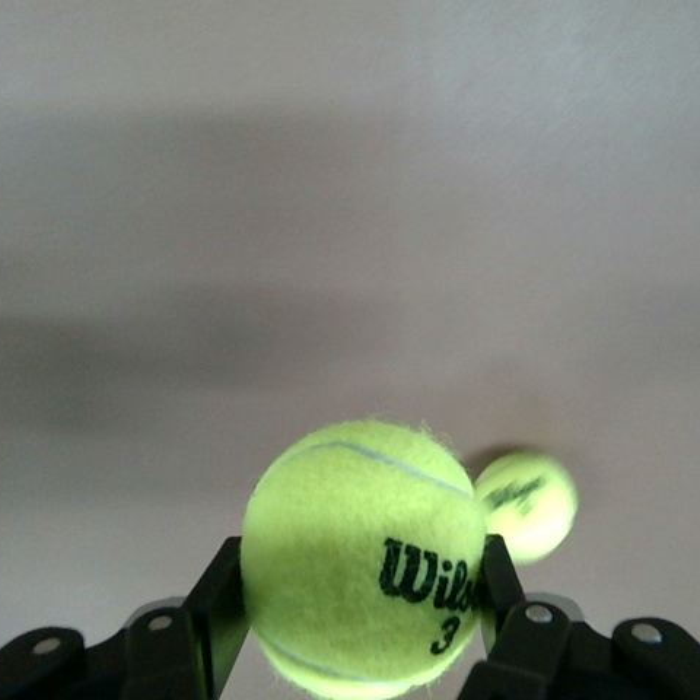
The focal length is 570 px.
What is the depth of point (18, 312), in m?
0.35
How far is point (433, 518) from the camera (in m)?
0.13
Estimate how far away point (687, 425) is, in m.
0.40
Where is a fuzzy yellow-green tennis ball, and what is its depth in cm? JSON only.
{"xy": [363, 572], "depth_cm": 12.1}
